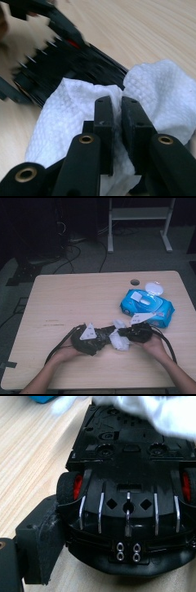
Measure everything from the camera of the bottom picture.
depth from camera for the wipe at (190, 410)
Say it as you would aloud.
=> ten centimetres
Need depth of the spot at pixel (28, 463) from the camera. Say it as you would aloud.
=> seventeen centimetres
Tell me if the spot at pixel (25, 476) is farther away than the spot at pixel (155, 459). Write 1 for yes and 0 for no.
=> 1
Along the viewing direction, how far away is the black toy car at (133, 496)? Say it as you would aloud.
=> seven centimetres
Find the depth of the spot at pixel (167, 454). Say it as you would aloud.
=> eight centimetres
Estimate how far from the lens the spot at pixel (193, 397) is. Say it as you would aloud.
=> ten centimetres
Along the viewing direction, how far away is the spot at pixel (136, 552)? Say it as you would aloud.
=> seven centimetres
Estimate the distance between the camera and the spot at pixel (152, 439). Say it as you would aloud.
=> nine centimetres
